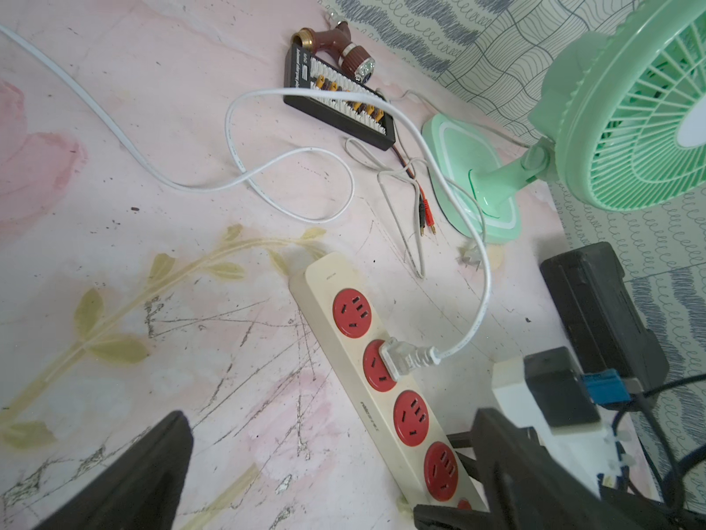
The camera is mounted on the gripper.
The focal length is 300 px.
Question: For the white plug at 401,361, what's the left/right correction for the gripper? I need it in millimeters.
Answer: 53 mm right

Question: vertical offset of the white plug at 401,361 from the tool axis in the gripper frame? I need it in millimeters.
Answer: 81 mm down

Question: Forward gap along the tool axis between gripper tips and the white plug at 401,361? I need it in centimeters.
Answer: ~10.8 cm

